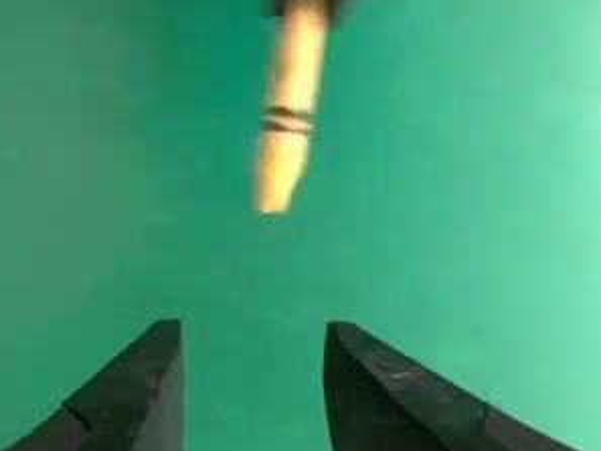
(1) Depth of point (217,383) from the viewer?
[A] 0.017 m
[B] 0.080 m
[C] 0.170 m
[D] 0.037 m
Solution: C
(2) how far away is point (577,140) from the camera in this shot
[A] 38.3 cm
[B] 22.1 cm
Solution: B
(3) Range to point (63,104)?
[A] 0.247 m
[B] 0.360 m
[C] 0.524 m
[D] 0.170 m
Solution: D
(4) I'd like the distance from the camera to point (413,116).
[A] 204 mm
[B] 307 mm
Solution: A
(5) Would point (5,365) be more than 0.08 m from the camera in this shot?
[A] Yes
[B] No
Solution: A
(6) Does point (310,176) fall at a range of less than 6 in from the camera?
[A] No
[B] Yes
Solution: A
